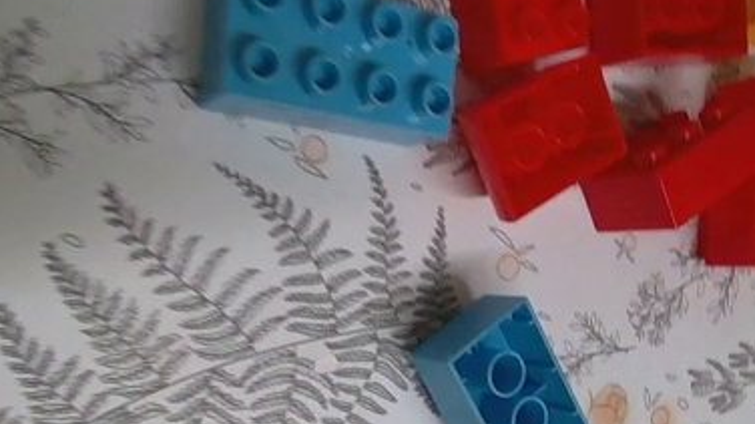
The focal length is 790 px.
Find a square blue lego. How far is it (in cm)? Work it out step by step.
Pixel: (308, 51)
Opposite edges: (206, 30), (455, 73)
Span in pixels = √((455 − 206)² + (73 − 30)²) = 253 px
Actual span ≈ 6.6 cm
Distance from the camera = focal length × actual span / span in pixels = 790 × 6.6 / 253 = 20.6 cm
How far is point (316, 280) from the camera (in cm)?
21.4
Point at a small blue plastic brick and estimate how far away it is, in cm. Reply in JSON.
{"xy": [490, 372], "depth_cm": 22.5}
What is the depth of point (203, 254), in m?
0.20
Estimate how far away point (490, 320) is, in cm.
21.3
